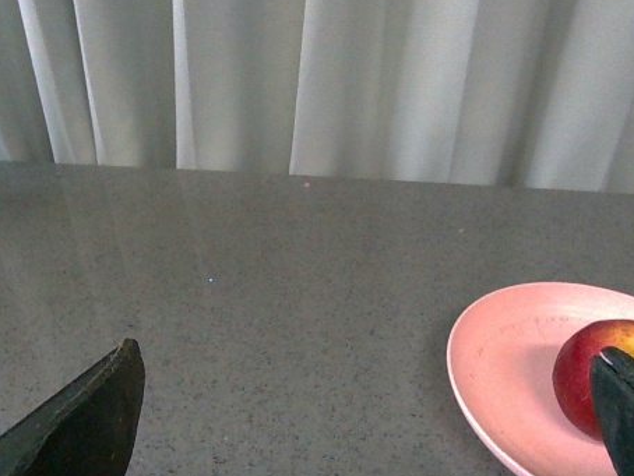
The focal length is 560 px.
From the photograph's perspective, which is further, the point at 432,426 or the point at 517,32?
the point at 517,32

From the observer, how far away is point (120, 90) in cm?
69.4

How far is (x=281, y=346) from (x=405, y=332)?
0.344 feet

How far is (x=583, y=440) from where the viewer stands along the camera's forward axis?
0.372 metres

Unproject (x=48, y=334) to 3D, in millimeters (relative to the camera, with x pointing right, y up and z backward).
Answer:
(-227, -81, -464)

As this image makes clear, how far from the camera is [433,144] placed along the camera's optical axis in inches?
27.07

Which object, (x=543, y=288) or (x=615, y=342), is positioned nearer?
(x=615, y=342)

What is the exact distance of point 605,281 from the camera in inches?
21.13

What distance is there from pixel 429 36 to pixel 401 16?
4.1 centimetres

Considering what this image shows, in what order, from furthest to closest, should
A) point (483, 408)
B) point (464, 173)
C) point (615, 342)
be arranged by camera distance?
point (464, 173)
point (483, 408)
point (615, 342)

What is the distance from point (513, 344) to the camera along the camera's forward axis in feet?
1.486

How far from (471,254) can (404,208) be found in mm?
121

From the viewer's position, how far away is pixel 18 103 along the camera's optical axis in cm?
73.6

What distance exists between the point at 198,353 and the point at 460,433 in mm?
207

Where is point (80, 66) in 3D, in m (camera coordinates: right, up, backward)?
(-0.295, 0.214, -0.691)

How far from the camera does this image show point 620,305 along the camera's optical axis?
1.548ft

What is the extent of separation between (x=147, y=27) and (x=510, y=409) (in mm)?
576

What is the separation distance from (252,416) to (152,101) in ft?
1.570

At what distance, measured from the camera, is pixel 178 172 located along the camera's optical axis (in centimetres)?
76.0

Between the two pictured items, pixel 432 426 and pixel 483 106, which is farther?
pixel 483 106

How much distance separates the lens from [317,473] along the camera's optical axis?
1.147 feet

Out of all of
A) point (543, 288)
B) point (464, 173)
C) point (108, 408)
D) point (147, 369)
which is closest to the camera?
point (108, 408)

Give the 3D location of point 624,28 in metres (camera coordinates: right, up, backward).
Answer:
(0.329, 0.224, -0.598)
